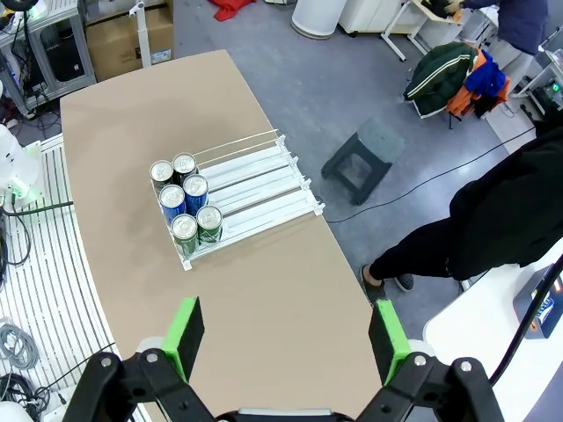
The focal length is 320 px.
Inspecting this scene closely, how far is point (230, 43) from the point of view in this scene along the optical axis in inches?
86.19

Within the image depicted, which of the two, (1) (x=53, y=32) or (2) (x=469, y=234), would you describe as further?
(1) (x=53, y=32)

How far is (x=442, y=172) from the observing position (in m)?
2.214

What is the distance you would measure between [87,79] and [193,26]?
3.340ft

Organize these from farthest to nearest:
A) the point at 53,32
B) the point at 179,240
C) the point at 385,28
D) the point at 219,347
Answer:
the point at 385,28 → the point at 53,32 → the point at 219,347 → the point at 179,240

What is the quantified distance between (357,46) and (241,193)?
2429mm

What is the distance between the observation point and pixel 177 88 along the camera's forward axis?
35.08 inches

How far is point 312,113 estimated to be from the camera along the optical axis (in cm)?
211.3

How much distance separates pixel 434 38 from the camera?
2.671 metres

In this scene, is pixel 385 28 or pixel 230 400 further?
pixel 385 28

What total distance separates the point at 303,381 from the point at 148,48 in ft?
6.533

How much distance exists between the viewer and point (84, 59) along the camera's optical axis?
4.954 feet

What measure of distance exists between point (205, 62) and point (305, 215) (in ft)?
2.031

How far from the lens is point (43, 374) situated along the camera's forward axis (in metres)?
0.628

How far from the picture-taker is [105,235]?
692 millimetres

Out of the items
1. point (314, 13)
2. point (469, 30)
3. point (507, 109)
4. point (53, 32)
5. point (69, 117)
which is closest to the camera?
point (69, 117)

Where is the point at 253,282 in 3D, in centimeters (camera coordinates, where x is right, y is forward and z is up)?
(-6.0, 72.7, -14.7)

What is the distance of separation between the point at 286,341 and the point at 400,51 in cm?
301.8

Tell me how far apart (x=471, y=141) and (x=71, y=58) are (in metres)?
3.246

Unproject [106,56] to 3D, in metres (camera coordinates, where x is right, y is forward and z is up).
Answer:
(-1.137, 1.673, 1.074)

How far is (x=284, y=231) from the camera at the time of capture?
78.9cm

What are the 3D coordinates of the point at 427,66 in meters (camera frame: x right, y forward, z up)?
(1.073, 1.942, 1.115)

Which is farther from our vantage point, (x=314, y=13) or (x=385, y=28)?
(x=385, y=28)
